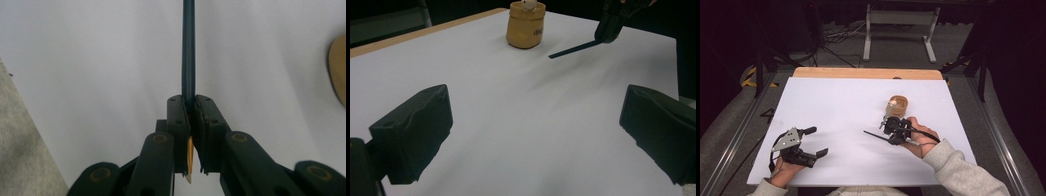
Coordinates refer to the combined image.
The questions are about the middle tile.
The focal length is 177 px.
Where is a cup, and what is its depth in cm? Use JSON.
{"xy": [526, 25], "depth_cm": 34.5}
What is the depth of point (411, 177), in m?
0.062
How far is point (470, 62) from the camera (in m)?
0.322
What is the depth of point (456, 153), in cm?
17.7
